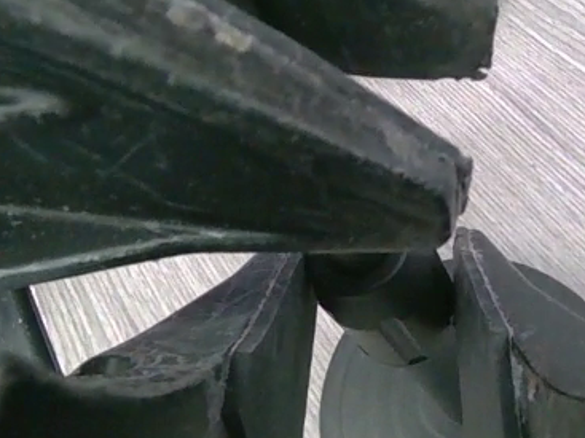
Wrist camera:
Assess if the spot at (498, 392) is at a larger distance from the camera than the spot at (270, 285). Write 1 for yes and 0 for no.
0
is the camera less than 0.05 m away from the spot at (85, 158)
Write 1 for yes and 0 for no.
0
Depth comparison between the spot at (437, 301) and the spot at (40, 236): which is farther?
the spot at (437, 301)
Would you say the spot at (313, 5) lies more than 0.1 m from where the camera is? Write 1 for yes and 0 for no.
0
